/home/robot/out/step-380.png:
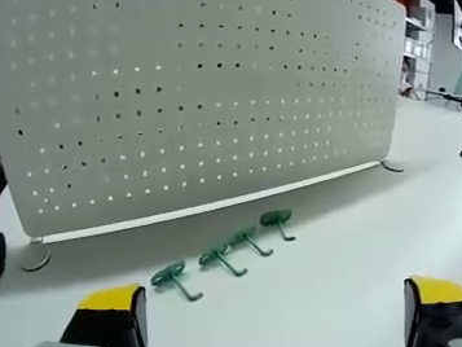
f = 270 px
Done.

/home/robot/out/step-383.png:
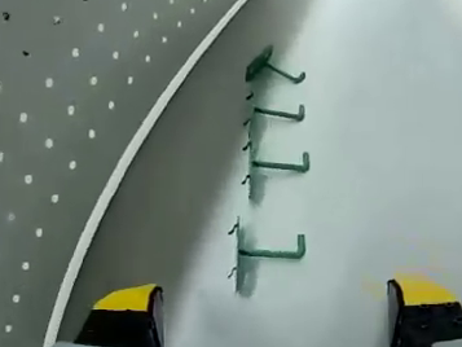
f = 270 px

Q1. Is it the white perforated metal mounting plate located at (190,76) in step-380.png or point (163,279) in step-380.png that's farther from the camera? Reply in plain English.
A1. The white perforated metal mounting plate located at (190,76) in step-380.png, I'd say.

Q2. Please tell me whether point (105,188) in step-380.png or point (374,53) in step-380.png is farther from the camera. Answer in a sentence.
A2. I think point (374,53) in step-380.png.

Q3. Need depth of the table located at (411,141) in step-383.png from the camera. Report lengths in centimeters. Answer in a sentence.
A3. The table located at (411,141) in step-383.png sits about 17.3cm away.

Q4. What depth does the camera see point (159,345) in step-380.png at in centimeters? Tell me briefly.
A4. Close to 20.2cm.

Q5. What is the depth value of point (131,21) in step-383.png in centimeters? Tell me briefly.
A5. Close to 17.3cm.

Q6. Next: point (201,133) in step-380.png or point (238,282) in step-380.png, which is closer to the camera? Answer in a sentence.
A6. I'd say point (238,282) in step-380.png.

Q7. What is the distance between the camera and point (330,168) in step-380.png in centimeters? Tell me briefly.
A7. Depth: 49.1cm.

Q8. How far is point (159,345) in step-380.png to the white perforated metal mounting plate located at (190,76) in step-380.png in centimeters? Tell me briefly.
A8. Close to 29.1cm.

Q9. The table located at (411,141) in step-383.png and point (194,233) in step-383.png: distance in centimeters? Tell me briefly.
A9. About 17.2cm, straight-line.

